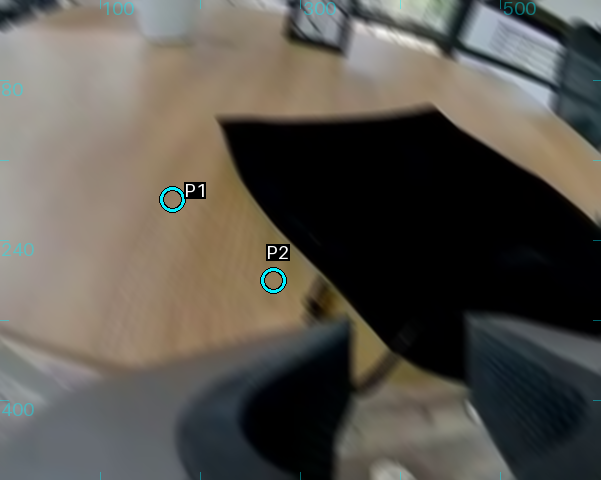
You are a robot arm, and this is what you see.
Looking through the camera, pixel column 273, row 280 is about 6.5 in away.
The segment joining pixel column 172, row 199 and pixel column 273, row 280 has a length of 3.4 in.
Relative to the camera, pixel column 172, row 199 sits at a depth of 7.7 in.
